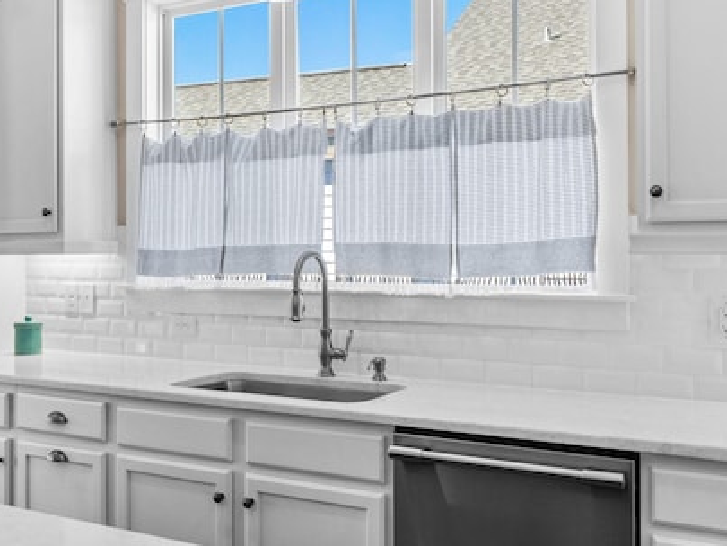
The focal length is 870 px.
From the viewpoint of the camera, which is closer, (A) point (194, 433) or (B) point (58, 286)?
(A) point (194, 433)

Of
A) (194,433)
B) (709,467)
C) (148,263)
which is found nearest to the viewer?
(709,467)

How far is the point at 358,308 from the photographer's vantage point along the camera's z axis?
318cm

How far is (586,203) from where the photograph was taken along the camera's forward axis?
2.78 metres

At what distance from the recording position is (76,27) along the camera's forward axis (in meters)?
3.47

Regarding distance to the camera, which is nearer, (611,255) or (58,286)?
(611,255)

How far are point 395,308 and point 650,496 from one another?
121 centimetres

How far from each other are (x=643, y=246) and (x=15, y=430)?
2.20 metres

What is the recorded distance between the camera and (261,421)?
8.44 feet

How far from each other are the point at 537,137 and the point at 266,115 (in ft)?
3.53

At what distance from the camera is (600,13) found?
2.79 metres

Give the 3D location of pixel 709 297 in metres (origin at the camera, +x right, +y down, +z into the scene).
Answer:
(1.02, 0.07, 2.68)

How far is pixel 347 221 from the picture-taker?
315 centimetres

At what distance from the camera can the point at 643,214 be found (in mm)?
2382

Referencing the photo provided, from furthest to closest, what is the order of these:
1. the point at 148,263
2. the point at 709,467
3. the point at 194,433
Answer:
the point at 148,263 → the point at 194,433 → the point at 709,467

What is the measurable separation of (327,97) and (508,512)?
67.3 inches

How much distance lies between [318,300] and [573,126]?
1.10m

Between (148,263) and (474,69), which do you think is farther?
(148,263)

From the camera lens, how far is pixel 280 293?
330 centimetres

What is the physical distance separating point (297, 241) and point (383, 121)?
55cm

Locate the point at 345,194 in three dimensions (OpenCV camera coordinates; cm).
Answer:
(-7, -28, 315)

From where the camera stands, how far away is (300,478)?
98.9 inches

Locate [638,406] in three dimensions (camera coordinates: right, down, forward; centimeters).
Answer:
(78, 38, 257)
